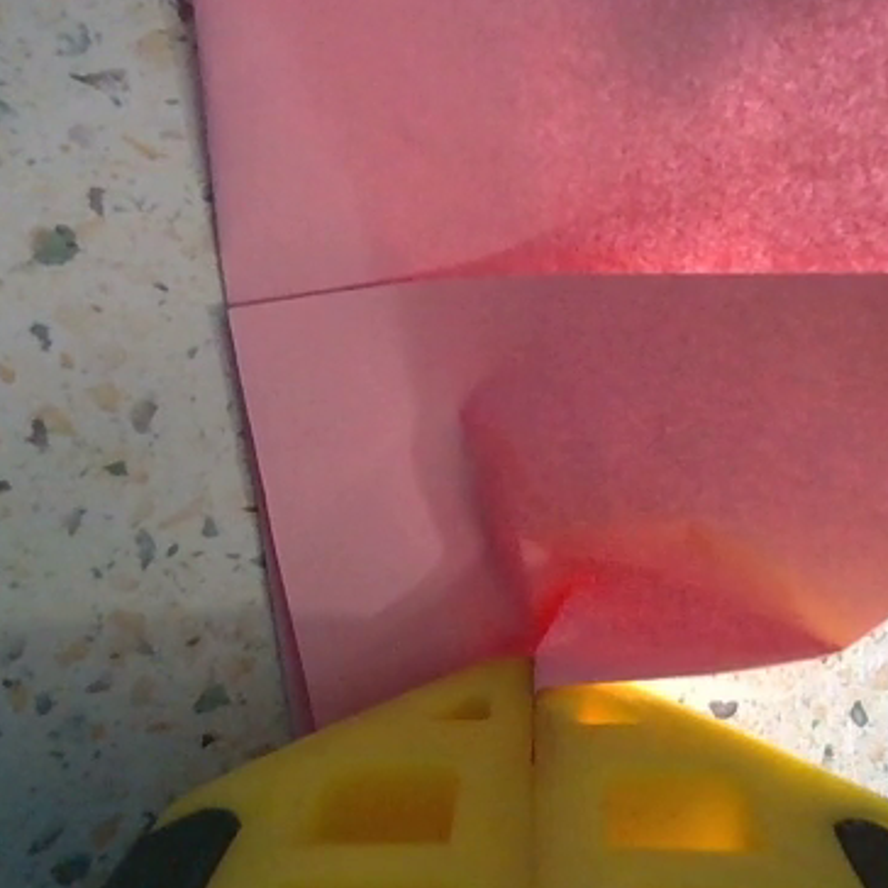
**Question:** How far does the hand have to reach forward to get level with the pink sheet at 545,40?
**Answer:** 0.026 m

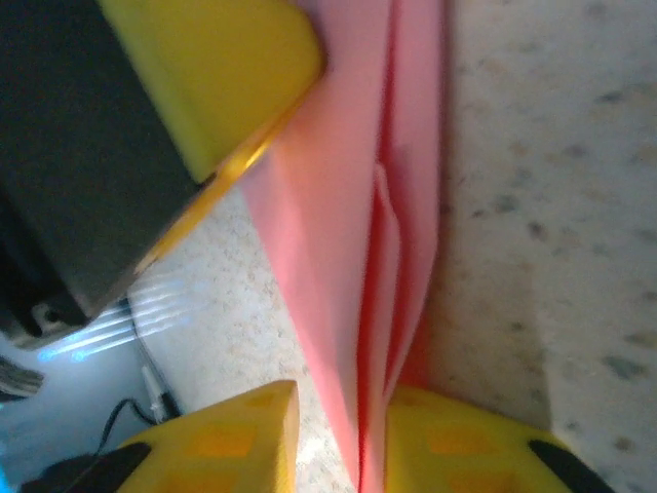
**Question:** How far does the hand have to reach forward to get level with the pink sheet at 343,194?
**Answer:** 0.017 m

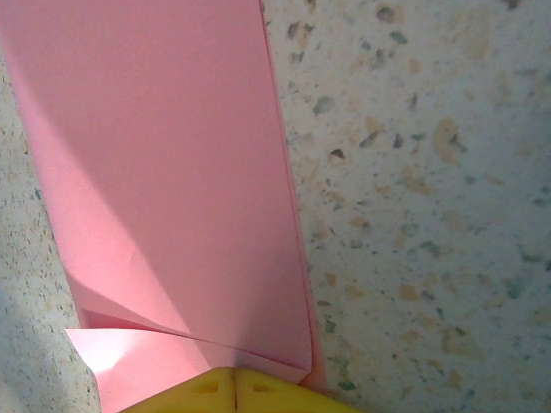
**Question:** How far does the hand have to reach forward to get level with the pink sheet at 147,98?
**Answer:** 0.027 m

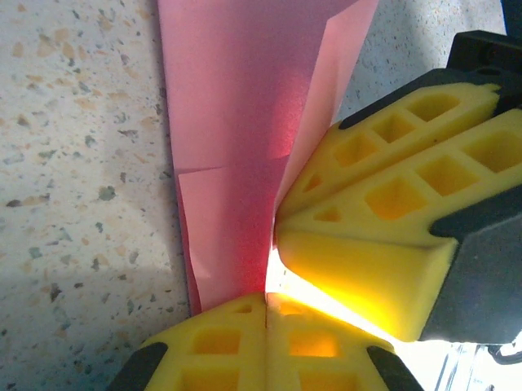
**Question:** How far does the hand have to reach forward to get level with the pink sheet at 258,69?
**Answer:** 0.036 m

